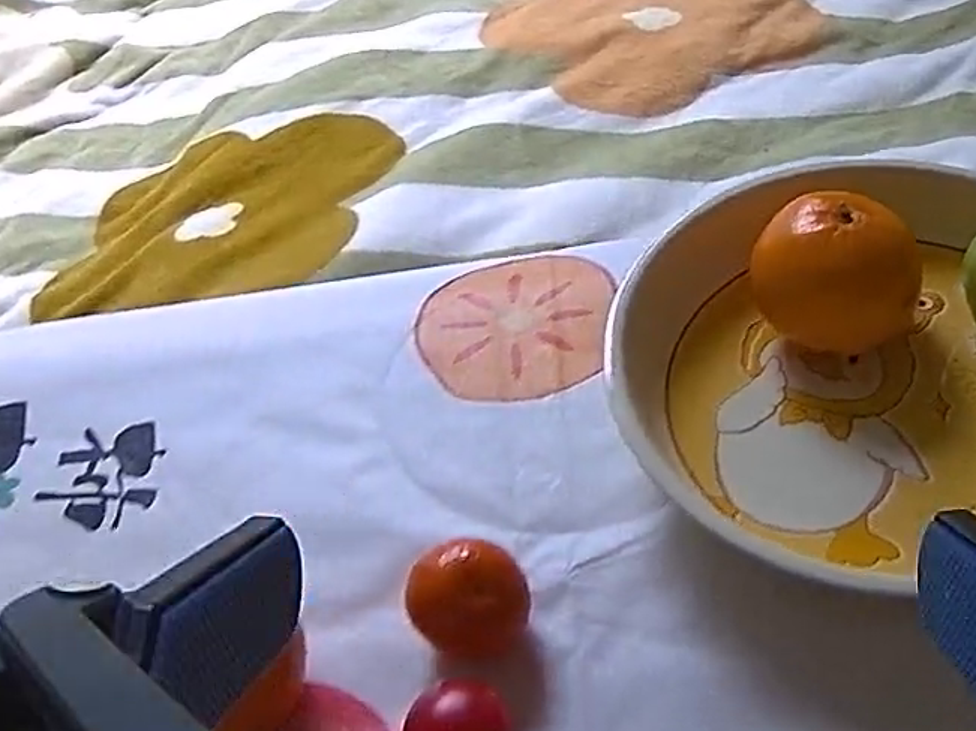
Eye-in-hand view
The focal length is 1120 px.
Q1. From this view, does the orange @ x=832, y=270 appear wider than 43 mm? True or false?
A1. true

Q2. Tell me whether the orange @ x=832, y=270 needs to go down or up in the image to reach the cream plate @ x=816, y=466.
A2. down

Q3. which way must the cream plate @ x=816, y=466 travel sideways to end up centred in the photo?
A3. left

